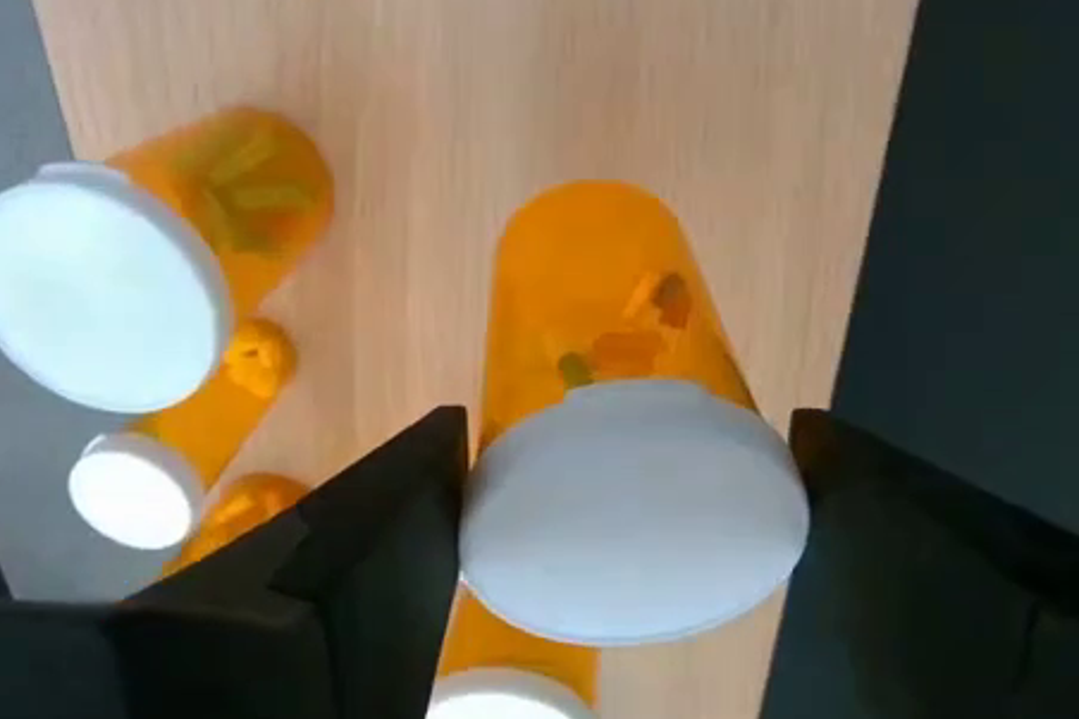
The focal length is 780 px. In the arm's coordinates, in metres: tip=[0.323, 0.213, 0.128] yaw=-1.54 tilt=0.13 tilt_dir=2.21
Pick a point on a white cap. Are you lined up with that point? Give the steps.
White cap: at (636, 514)
Going straight down, the gripper lands at: (641, 446)
Offset right in the picture ~ -0.001 m
Offset up in the picture ~ 0.005 m (as if seen from straight overhead; perspective puts the point's pixel below the landing spot)
Picture right, in the arm's axes = (cos(yaw), sin(yaw)) = (cos(-1.54), sin(-1.54)) = (0.031, -1.000)
Picture up, in the arm's axes = (-sin(yaw), cos(yaw)) = (1.000, 0.031)
Move = offset right * picture right + offset up * picture up = -0.001 * (0.031, -1.000) + 0.005 * (1.000, 0.031) = (0.005, 0.001) m
Target = tip + move = (0.323, 0.213) + (0.005, 0.001) = (0.328, 0.214) m
Length of the move = sqrt(0.005**2 + 0.001**2) = 0.005 m
Lined up (within 0.02 m)? 0.005 < 0.02, so yes
